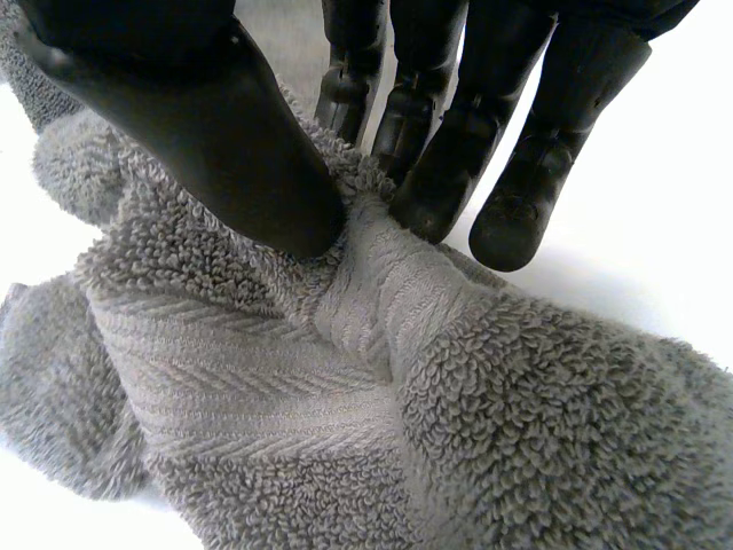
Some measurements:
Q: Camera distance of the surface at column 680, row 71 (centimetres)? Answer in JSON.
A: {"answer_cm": 31.3}
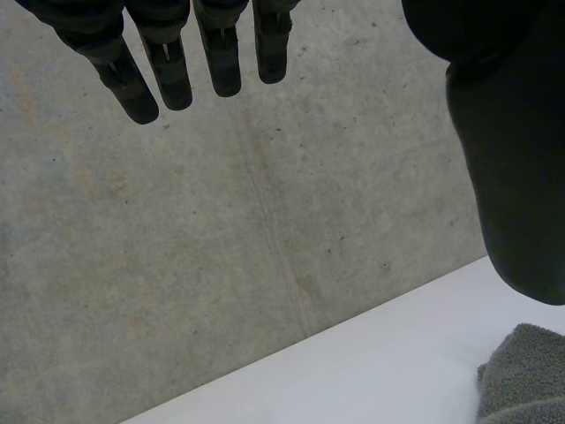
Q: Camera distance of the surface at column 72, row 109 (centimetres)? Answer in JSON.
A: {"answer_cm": 61.7}
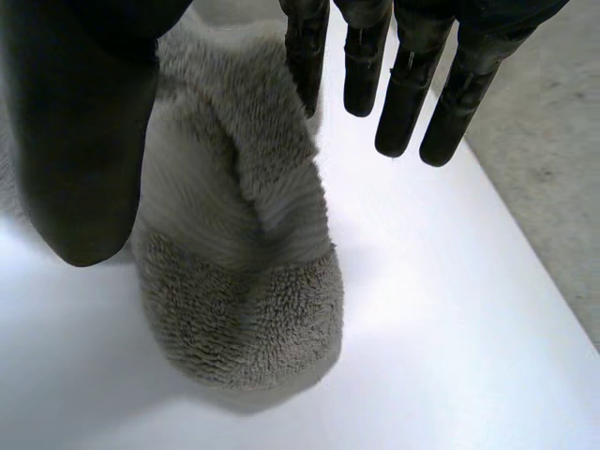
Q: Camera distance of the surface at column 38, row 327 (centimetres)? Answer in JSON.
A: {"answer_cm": 22.7}
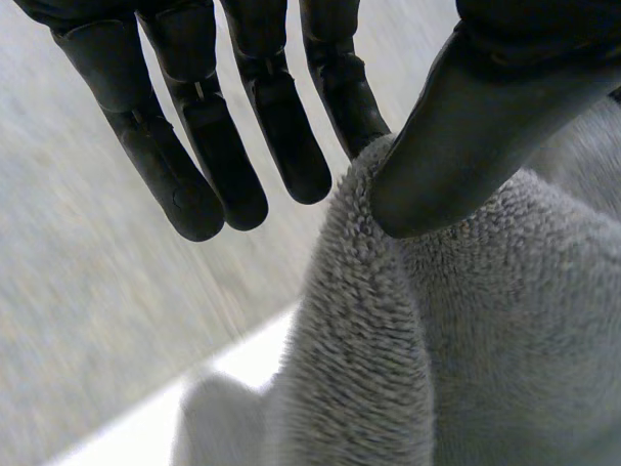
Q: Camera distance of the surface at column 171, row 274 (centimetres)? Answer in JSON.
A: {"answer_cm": 66.5}
